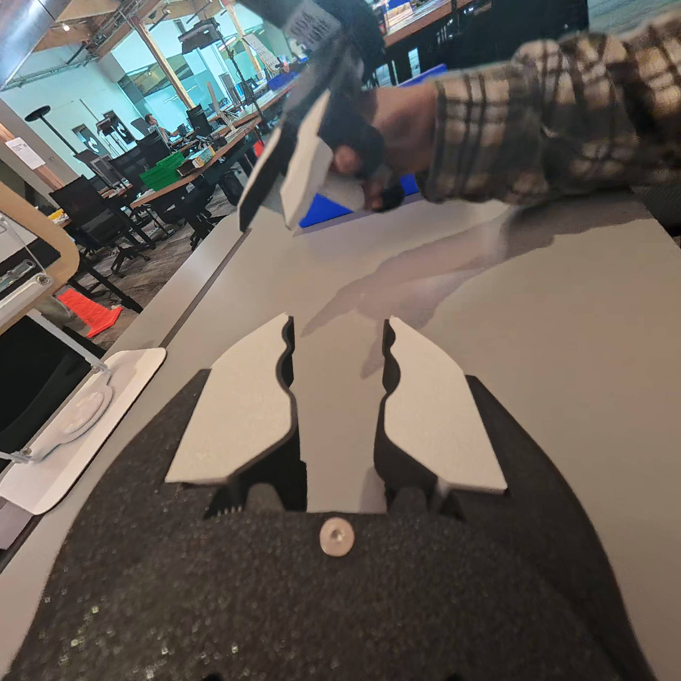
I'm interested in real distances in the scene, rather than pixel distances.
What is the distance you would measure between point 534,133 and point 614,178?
100 mm

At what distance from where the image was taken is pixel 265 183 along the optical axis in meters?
0.250

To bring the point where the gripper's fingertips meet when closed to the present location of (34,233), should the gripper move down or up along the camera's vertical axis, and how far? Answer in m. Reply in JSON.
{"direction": "up", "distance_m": 0.117}

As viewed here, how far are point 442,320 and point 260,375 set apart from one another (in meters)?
0.212

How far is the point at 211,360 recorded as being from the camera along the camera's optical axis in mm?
371

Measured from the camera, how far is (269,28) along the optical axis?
15.618 ft

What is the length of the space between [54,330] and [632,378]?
1.948 ft

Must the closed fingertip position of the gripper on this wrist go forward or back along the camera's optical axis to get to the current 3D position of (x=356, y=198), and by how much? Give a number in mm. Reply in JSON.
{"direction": "forward", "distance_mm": 71}

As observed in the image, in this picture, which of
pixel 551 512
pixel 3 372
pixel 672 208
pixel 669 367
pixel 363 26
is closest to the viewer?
pixel 551 512

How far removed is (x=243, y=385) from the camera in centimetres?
8.6

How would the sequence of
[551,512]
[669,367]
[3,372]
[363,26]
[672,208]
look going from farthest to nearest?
[3,372] → [672,208] → [363,26] → [669,367] → [551,512]

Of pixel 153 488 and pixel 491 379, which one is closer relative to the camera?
pixel 153 488

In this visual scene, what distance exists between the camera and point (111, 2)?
4902 millimetres

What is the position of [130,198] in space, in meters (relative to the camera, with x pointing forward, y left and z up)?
(3.802, 2.797, 1.886)

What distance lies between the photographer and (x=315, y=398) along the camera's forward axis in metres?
0.263

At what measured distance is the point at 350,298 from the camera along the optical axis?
338 millimetres

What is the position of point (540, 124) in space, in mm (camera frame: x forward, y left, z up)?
(228, -159, 173)

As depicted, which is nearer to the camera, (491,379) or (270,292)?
(491,379)

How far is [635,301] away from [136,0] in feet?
27.026

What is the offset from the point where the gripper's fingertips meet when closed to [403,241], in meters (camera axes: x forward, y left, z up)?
(0.226, -0.083, 0.119)

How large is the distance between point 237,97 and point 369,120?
15.000 feet

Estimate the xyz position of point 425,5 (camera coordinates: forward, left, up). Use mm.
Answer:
(1494, -444, 1754)

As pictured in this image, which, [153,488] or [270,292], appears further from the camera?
[270,292]

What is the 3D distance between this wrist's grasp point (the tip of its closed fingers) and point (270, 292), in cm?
30.5

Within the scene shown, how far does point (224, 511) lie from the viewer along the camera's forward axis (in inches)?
2.46

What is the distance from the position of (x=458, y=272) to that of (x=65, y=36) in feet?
27.986

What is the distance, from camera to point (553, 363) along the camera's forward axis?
199 mm
